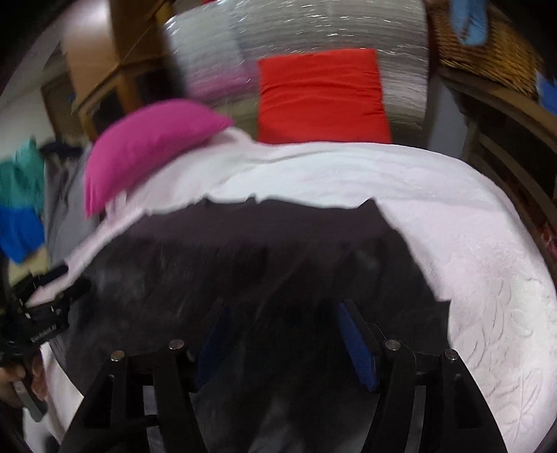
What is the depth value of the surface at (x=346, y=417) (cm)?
Approximately 10.1 cm.
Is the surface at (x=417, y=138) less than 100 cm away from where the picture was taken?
Yes
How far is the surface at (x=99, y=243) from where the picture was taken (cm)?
Maybe 39.3 cm.
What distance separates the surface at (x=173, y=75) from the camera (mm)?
About 585 mm.
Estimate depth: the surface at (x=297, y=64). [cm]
It's 49.4 cm away.
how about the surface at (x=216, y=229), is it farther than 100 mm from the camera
Yes
